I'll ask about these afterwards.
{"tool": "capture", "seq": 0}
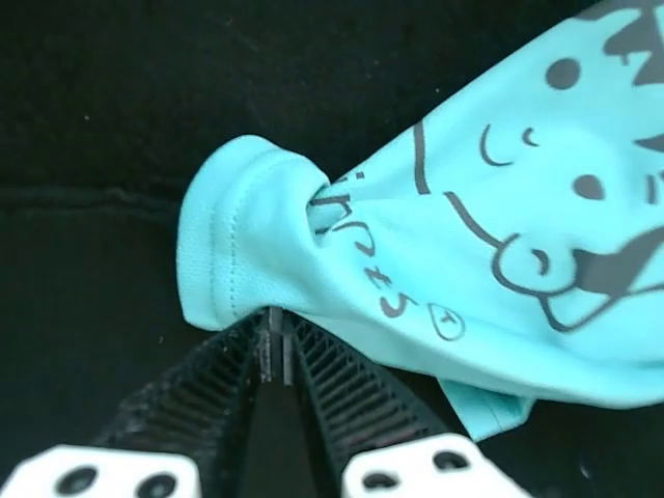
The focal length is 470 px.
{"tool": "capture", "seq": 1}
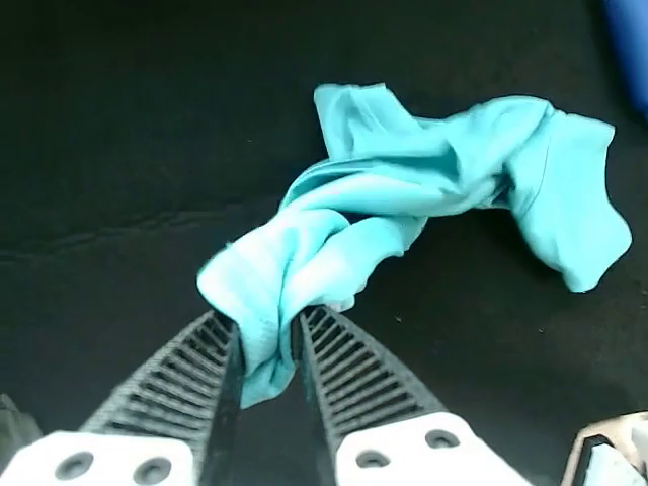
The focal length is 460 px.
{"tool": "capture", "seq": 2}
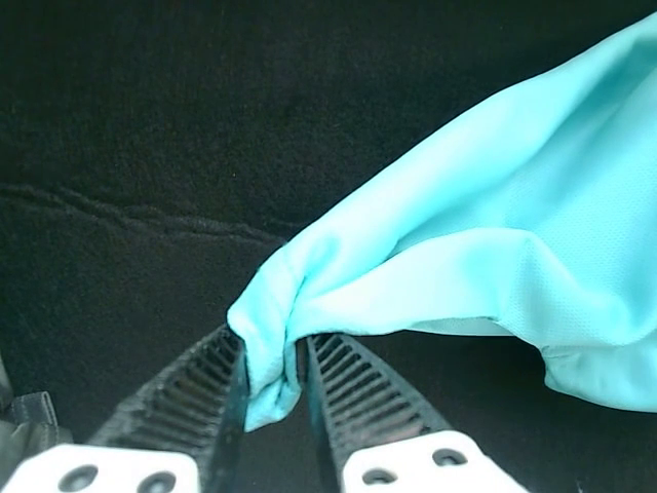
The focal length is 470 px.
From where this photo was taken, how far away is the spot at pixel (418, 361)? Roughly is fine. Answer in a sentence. Relative to the camera, the spot at pixel (418, 361) sits at a depth of 237 mm.
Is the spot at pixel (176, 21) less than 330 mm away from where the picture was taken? Yep
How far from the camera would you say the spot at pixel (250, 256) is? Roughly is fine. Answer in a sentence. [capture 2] The estimated depth of the spot at pixel (250, 256) from the camera is 248 mm.
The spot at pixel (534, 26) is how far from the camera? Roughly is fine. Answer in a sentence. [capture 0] The spot at pixel (534, 26) is at a depth of 174 mm.
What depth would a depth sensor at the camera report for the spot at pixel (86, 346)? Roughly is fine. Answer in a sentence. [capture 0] The distance between the lens and the spot at pixel (86, 346) is 193 mm.
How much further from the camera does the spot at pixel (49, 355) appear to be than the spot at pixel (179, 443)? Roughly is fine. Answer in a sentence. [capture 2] The difference in camera distance, the spot at pixel (49, 355) minus the spot at pixel (179, 443), is 167 mm.
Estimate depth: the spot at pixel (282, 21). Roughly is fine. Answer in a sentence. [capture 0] The spot at pixel (282, 21) sits 175 mm from the camera.
